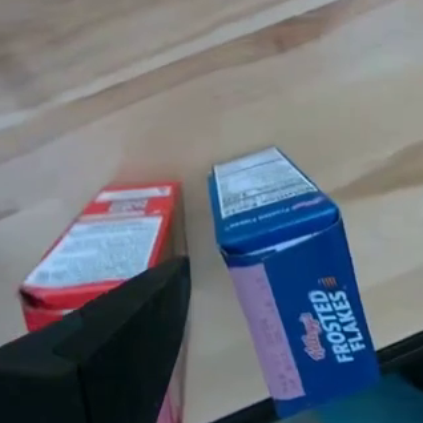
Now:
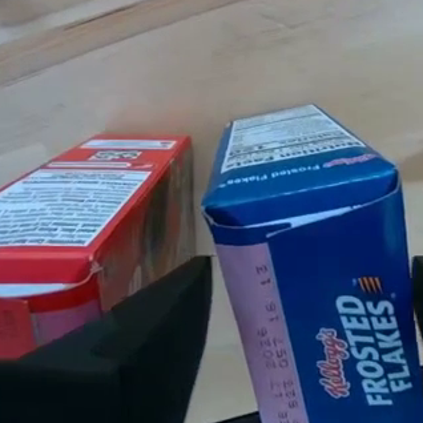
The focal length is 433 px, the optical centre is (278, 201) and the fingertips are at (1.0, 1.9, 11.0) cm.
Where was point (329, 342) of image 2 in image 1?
[308, 322]
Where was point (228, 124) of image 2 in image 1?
[210, 170]
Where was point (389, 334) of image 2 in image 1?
[345, 312]
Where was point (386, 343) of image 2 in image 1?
[344, 319]
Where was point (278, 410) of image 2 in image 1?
[278, 373]
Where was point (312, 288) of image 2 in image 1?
[293, 288]
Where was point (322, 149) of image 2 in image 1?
[289, 195]
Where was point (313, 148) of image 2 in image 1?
[282, 194]
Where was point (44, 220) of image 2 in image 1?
[103, 262]
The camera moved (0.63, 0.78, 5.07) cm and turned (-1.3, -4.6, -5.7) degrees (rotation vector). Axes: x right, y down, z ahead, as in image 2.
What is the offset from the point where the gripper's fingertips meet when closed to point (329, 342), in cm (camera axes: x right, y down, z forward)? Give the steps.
Same point in image 1: (308, 322)
Lens distortion: small
Without the rotation = (308, 322) rotated by (1.3, 4.6, 5.7) degrees = (331, 316)
Disparity in y = 316 - 342 = -26 px
Pixels from centre = 316 - 201 = 115 px
Depth = (focal length * move down - pixels from centre * move ahead) / disparity = (433 * 0.78 - 115 * 5.07) / (-26) = (337.74 - 583.05) / (-26) = -245.31 / (-26) = 9.4 cm
Right of the camera = (x - centre x) * depth / focal length = (329 - 278) * 9.4 / 433 = 1.1 cm
Down from the camera = (y - centre y) * depth / focal length = (342 - 201) * 9.4 / 433 = 3.1 cm
From the fingertips = (right, down, depth) - fingertips = (1.1, 3.1, 9.4) - (1.0, 1.9, 11.0) = (0.1, 1.2, -1.6) cm
If I closed now, would that point be between the fingertips? yes
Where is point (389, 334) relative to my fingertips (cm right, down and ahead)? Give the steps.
Same point in image 1: (345, 312)
Lens distortion: small
Without the rotation = (345, 312) rotated by (1.3, 4.6, 5.7) degrees = (370, 311)
Disparity in y = 311 - 334 = -23 px
Pixels from centre = 311 - 201 = 110 px
Depth = (focal length * move down - pixels from centre * move ahead) / disparity = (433 * 0.78 - 110 * 5.07) / (-23) = (337.74 - 557.7) / (-23) = -219.96 / (-23) = 9.6 cm
Right of the camera = (x - centre x) * depth / focal length = (389 - 278) * 9.6 / 433 = 2.5 cm
Down from the camera = (y - centre y) * depth / focal length = (334 - 201) * 9.6 / 433 = 2.9 cm
From the fingertips = (right, down, depth) - fingertips = (2.5, 2.9, 9.6) - (1.0, 1.9, 11.0) = (1.5, 1.0, -1.4) cm
If I closed now, would that point be between the fingertips? yes
